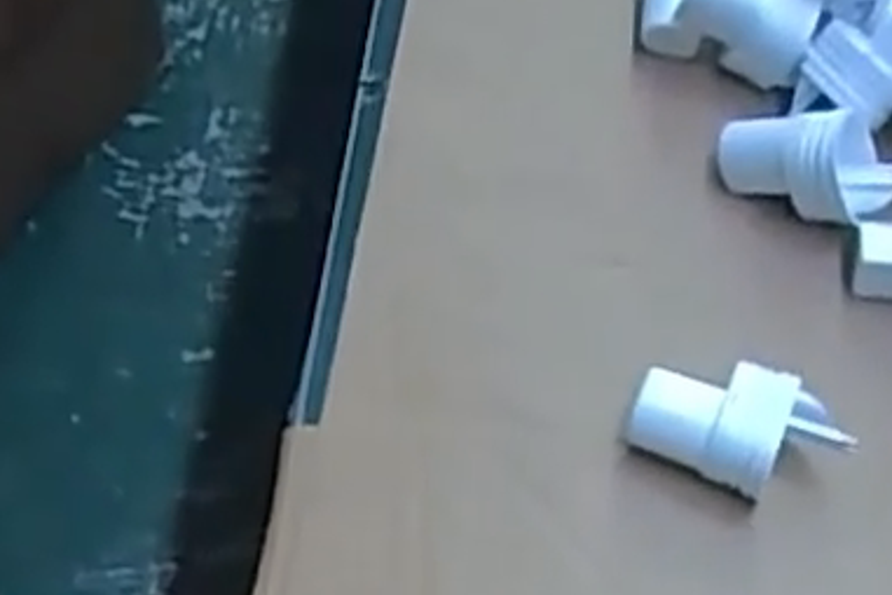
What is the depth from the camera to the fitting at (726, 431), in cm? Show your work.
Opposite edges: (656, 367), (840, 449)
Real size across the view ~ 6.0 cm
Apparent size = sqrt((840 - 656)**2 + (449 - 367)**2) = 201 px
Focal length ~ 1500 px
Distance = focal length * real size / apparent size = 1500 * 6.0 / 201 = 44.8 cm
